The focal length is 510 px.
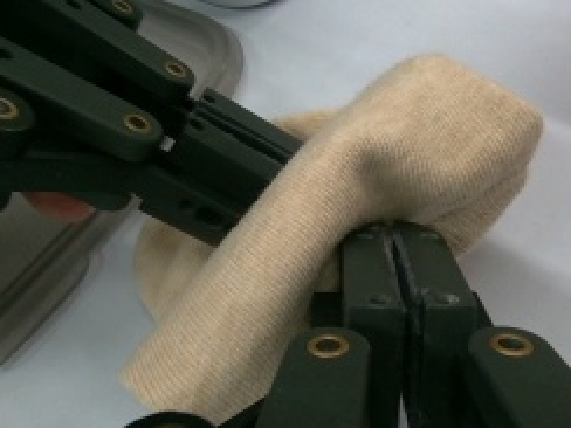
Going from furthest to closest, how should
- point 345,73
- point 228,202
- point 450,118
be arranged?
point 345,73, point 228,202, point 450,118

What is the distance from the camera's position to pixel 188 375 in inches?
3.06

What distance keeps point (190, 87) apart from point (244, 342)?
62mm

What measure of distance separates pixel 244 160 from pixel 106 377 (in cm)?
7.9

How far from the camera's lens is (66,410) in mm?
143

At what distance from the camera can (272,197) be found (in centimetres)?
8.6

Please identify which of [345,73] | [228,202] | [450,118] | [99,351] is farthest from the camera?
[345,73]

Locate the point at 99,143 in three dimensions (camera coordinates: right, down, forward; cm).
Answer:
(-3.2, -1.2, 9.5)

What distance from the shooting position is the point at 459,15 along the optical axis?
0.17m

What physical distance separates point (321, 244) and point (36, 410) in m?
0.11

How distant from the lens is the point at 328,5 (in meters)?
0.20

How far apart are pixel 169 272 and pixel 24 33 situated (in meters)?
0.06

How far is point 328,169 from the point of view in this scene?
0.275ft

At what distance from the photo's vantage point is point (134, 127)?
9.9cm

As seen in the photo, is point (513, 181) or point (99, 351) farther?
point (99, 351)

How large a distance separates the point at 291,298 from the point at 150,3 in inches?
7.27

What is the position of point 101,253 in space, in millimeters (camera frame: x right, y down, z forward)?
(-58, 13, 169)

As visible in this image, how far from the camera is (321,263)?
0.09 m

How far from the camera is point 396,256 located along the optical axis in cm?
8.5

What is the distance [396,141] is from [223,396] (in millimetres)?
49

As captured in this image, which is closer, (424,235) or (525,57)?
(424,235)

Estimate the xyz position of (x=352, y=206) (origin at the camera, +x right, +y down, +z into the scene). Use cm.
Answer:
(1.1, -0.1, 8.6)

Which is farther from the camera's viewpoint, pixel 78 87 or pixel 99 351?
pixel 99 351
